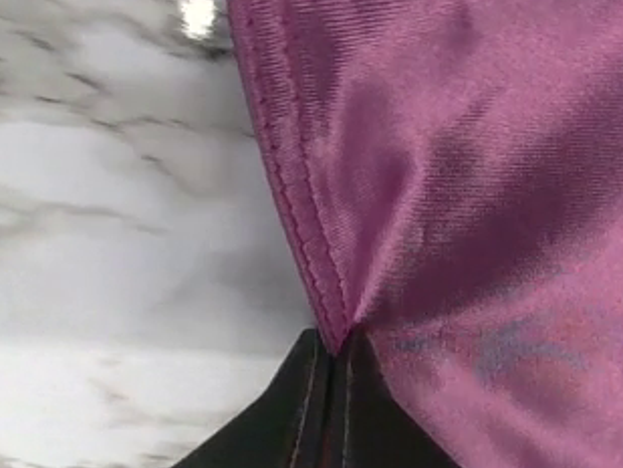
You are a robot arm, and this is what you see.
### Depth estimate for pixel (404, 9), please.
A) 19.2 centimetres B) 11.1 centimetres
B

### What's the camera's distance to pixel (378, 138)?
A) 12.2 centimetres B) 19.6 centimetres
A

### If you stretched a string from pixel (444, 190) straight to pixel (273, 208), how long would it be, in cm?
2.8 centimetres.

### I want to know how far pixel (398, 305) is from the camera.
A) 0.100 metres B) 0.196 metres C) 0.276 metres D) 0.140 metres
D

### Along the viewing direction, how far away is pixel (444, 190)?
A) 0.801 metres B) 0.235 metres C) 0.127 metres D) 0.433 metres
C

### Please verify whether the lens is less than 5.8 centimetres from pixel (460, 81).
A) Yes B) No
B

